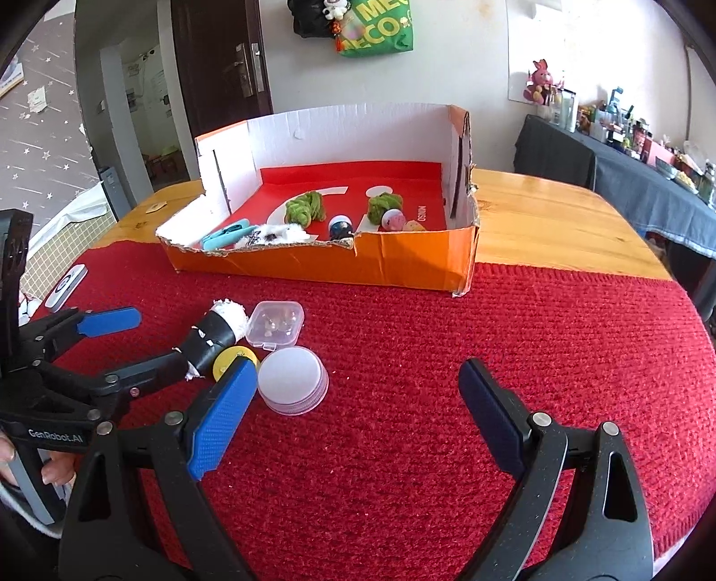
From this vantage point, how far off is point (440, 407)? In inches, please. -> 5.1 inches
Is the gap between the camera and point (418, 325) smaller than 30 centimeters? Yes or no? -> yes
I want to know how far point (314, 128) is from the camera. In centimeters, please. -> 31.9 centimeters
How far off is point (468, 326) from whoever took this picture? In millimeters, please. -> 165 millimeters
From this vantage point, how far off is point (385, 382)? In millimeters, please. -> 144 millimeters
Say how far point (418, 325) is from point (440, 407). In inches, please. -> 2.2 inches
